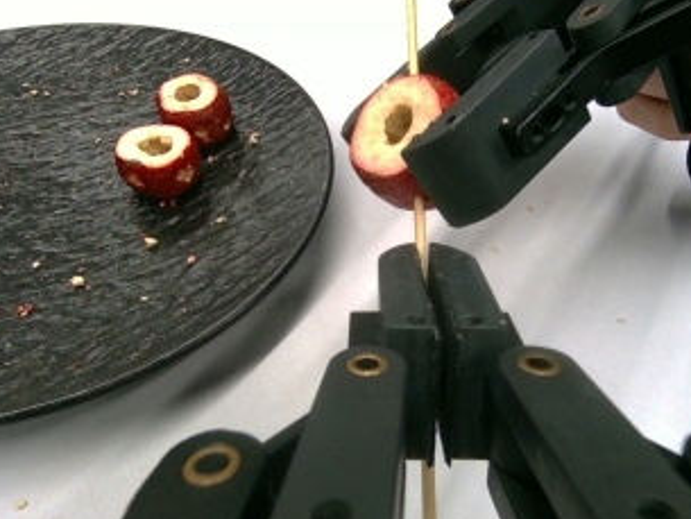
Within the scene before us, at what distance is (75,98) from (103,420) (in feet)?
0.510

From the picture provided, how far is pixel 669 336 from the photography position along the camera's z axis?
173 millimetres

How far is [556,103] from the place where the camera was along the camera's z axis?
0.334ft

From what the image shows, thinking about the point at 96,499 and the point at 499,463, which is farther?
the point at 96,499

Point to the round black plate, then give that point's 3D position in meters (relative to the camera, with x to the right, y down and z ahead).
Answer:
[62, 245], at (-0.098, -0.005, 0.175)

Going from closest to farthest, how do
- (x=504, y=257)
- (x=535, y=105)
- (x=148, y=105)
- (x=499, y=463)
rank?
1. (x=499, y=463)
2. (x=535, y=105)
3. (x=504, y=257)
4. (x=148, y=105)

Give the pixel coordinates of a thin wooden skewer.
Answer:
(417, 225)

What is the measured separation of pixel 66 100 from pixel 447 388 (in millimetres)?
226

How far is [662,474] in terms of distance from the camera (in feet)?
0.151

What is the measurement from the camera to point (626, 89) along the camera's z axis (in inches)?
4.25

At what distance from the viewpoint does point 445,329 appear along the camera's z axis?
81mm

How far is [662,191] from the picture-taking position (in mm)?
227

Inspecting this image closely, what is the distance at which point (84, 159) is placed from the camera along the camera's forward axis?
0.675ft

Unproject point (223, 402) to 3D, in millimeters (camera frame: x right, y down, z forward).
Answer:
(-37, 43, 151)

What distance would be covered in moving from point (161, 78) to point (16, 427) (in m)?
0.165

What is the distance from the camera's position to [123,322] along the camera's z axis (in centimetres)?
14.9

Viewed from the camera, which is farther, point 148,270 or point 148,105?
point 148,105

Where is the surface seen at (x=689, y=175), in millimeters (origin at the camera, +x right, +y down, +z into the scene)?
(160, -39, 217)

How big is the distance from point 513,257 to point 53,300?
0.164 metres
